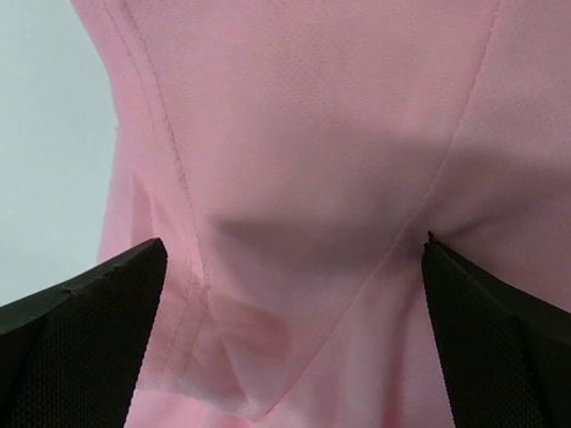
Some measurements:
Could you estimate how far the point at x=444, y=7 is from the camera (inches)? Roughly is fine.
The camera is 5 inches from the point at x=444, y=7.
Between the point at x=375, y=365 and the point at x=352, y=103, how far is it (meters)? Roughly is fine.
About 0.08 meters.
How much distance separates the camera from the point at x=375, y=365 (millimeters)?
Depth: 158 millimeters.
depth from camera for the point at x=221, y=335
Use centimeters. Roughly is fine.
I'd say 17 centimeters.
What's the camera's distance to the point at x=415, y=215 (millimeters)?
Roughly 142 millimeters.
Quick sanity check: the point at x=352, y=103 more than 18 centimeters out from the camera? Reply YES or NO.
NO
